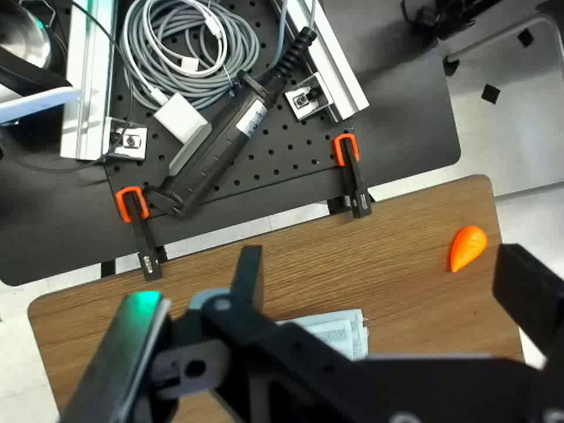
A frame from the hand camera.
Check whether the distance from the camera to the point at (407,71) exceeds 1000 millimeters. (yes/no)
No.
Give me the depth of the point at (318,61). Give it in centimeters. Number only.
53.0
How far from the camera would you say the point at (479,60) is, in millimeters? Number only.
1368
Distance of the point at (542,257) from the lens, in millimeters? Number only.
1422
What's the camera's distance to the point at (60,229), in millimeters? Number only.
505
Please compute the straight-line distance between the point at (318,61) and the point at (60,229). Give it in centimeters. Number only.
36.0
